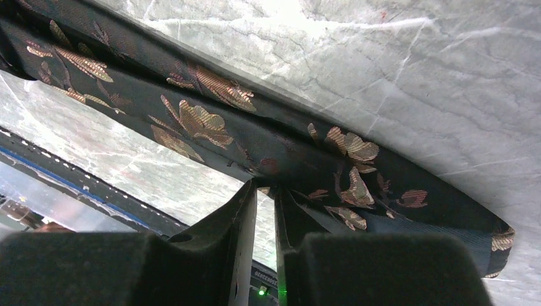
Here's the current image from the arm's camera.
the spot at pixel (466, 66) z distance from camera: 7.2cm
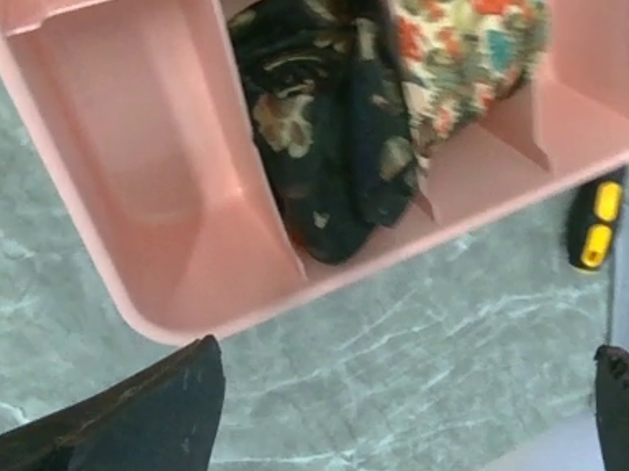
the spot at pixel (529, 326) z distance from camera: 46.7cm
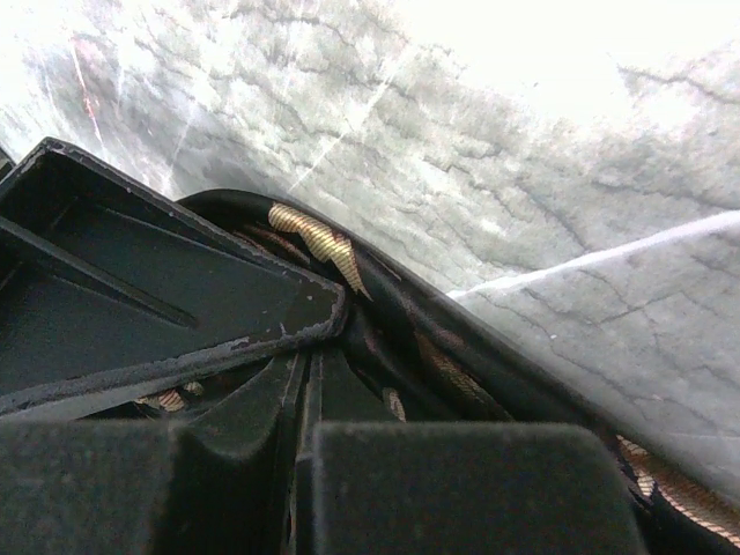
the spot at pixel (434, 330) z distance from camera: 10.6cm
